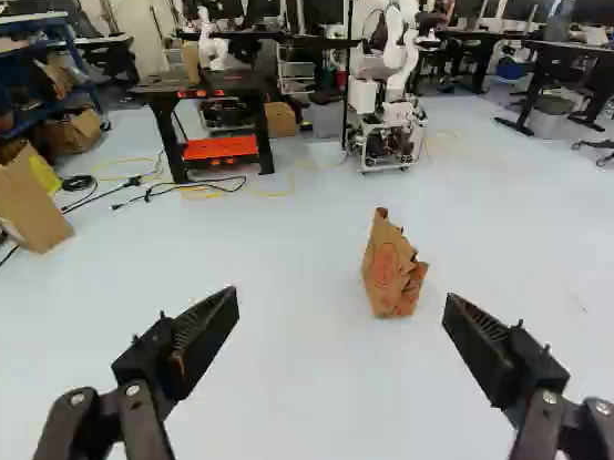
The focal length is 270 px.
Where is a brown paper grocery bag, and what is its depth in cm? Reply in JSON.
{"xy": [391, 269], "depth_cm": 110.3}
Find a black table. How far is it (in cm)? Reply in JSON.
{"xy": [216, 93], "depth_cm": 160.8}
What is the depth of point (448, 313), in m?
0.172
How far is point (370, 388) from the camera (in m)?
0.943
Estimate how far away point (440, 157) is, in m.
2.430
